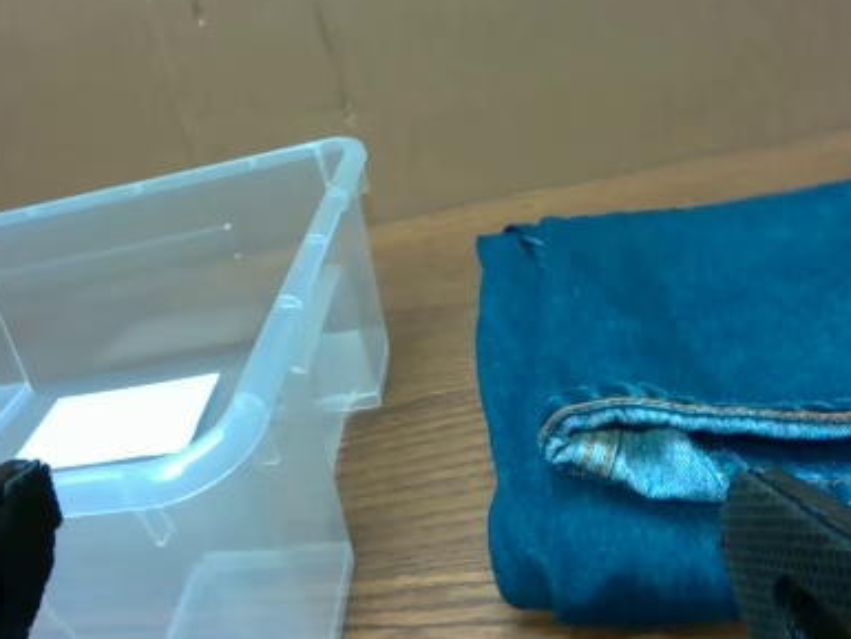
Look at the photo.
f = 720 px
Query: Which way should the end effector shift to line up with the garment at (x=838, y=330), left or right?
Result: right
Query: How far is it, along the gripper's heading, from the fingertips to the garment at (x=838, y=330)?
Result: 187 millimetres
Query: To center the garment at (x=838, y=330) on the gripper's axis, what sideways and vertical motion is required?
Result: right by 189 millimetres, down by 89 millimetres
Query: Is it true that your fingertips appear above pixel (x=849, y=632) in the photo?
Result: yes
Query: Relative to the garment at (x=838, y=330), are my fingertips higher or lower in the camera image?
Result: lower
